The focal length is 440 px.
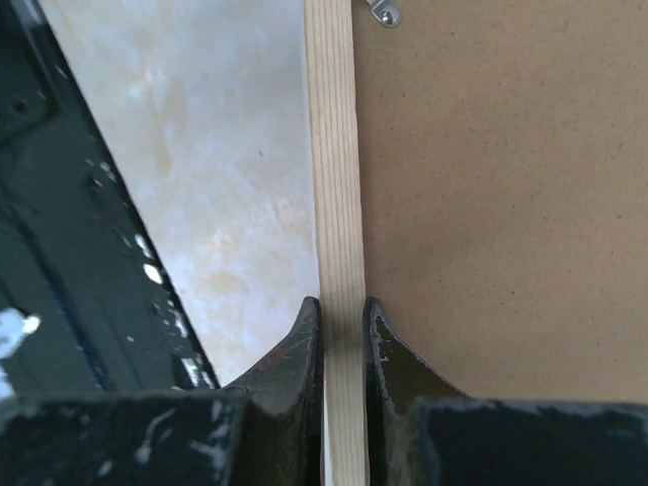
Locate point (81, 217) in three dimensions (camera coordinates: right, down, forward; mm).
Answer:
(-136, -15, 257)

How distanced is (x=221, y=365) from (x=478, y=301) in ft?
0.502

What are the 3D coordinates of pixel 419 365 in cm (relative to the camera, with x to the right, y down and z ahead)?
(2.0, 2.5, 8.8)

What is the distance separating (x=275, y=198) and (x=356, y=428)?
0.447ft

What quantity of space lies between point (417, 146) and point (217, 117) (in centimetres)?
11.6

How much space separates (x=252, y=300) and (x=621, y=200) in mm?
189

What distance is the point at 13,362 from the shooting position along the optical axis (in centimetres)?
27.1

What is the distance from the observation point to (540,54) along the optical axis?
6.71 inches

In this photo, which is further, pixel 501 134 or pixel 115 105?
pixel 115 105

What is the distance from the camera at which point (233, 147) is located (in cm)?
23.9

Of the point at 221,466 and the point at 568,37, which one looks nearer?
the point at 221,466

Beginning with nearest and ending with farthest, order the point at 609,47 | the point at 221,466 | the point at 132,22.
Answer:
the point at 221,466 < the point at 609,47 < the point at 132,22

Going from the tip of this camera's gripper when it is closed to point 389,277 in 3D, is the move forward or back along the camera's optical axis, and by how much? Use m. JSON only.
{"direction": "forward", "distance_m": 0.034}

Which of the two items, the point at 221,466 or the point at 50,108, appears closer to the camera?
the point at 221,466

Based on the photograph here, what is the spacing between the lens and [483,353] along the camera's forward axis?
0.186m

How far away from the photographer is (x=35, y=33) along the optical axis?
246 millimetres

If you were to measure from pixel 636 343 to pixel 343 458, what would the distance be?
0.142 metres

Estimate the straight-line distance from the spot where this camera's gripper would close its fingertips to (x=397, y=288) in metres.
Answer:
0.041

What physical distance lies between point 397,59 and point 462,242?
0.079m

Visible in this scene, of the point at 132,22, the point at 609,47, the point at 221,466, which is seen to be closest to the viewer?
the point at 221,466

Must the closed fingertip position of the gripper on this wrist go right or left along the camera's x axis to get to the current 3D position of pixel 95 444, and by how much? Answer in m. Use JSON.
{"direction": "left", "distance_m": 0.025}

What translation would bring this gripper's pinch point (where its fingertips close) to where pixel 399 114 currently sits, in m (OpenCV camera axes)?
(0.022, -0.073, 0.027)

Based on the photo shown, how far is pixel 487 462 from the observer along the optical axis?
29 millimetres

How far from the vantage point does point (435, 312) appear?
18.4 cm

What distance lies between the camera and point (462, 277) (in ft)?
0.598

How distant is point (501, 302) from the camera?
0.600 ft

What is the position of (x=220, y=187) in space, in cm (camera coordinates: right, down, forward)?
(-5.6, -3.0, 24.4)
